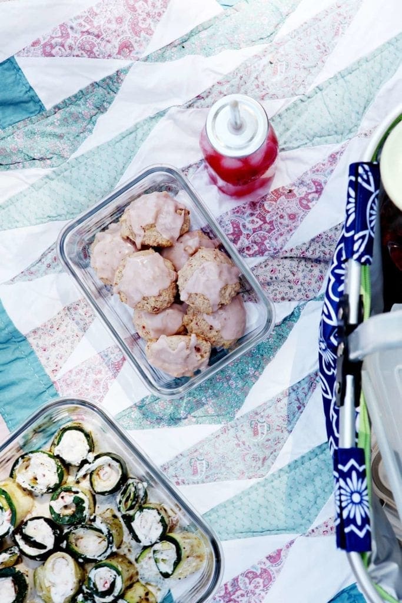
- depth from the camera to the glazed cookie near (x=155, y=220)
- 36.7 inches
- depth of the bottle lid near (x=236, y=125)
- 35.9 inches
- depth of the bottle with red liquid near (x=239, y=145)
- 36.0 inches
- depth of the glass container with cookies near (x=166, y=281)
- 36.6 inches
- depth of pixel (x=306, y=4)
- 39.1 inches
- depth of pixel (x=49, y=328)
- 39.5 inches
